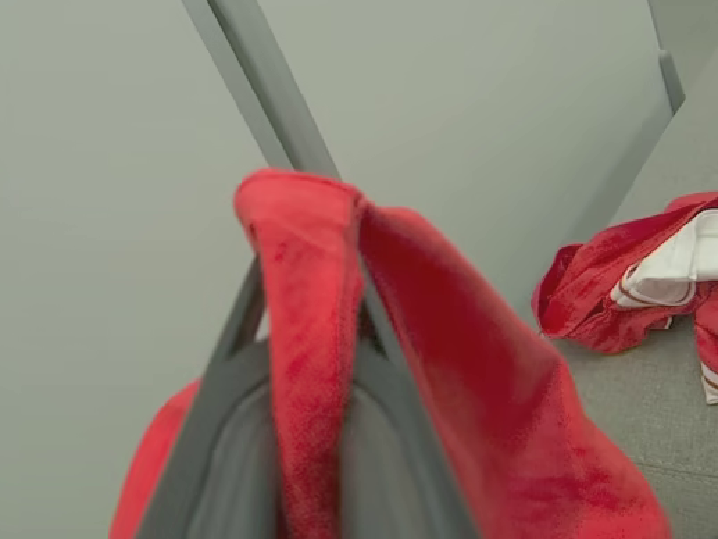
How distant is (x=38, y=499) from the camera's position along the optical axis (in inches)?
21.93

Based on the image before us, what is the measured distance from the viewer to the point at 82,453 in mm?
586

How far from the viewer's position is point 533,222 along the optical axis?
109.2 centimetres

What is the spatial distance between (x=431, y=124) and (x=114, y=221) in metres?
0.471

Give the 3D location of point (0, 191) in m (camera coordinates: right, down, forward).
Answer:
(-0.297, -0.066, 0.529)

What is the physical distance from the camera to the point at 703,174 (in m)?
0.749

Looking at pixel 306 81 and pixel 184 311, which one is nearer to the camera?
pixel 184 311

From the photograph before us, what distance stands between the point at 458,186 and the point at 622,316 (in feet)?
1.408

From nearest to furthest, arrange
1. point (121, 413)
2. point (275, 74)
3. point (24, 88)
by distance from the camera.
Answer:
point (24, 88) < point (121, 413) < point (275, 74)

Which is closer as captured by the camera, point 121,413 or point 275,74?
point 121,413

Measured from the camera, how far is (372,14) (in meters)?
0.831

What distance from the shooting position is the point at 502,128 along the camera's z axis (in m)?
1.027

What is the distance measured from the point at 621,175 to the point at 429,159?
54.4cm

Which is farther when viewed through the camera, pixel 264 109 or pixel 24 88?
pixel 264 109

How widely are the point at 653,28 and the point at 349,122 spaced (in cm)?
86.5

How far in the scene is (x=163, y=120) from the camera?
0.638m

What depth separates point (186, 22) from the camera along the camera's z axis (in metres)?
0.650

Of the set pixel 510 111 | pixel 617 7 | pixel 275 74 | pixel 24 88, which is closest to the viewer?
pixel 24 88

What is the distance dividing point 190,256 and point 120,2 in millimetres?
249

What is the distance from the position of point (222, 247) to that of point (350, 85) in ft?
0.874

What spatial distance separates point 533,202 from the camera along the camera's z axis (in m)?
1.091

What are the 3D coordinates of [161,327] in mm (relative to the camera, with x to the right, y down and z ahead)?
(-192, 57, 643)

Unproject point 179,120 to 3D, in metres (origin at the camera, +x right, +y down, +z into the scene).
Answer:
(-0.177, -0.149, 0.652)
